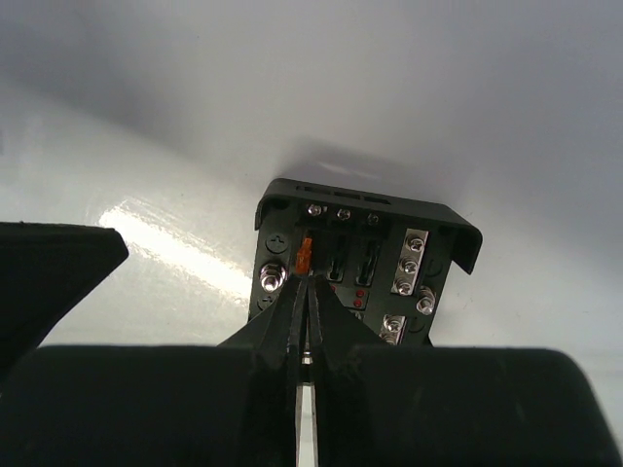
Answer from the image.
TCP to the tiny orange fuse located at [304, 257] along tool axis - 11 millimetres
